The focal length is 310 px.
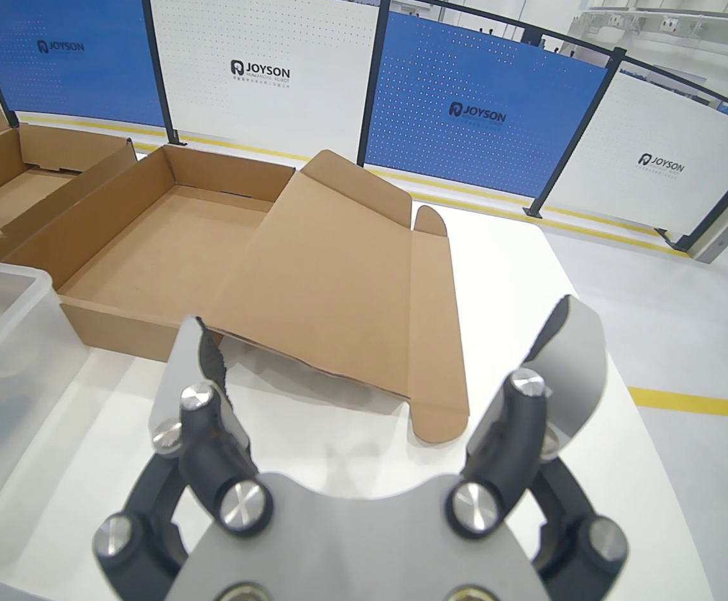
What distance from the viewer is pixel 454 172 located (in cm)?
234.9

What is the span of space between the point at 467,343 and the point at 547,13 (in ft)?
10.758

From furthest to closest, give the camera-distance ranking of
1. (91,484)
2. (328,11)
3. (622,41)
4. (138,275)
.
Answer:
(622,41) → (328,11) → (138,275) → (91,484)

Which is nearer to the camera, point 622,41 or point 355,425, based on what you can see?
point 355,425

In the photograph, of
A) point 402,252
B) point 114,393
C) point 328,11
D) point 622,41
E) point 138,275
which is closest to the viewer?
point 114,393

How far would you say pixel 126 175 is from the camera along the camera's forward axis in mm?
402

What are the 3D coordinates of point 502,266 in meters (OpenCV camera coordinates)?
(0.221, -0.053, 0.484)

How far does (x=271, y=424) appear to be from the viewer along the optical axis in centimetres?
27.0

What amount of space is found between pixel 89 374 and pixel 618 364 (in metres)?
1.909

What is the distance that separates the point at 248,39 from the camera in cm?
187.7

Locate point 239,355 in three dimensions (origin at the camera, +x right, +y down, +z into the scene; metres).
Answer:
(-0.127, 0.056, 0.311)

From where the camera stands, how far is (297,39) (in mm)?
1863

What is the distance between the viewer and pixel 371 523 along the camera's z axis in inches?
2.22

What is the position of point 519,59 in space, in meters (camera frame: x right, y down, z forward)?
(0.959, -1.482, 1.794)

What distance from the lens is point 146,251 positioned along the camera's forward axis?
0.388 meters

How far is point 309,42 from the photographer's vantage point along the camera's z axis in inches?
73.64

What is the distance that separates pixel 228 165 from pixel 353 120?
202.0 cm

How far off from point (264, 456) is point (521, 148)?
8.435 feet

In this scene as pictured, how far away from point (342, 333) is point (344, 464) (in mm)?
116

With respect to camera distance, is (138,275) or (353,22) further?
(353,22)

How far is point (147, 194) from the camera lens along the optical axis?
0.443 m

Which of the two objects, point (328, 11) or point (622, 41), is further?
point (622, 41)

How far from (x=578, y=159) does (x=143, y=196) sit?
2.676 m
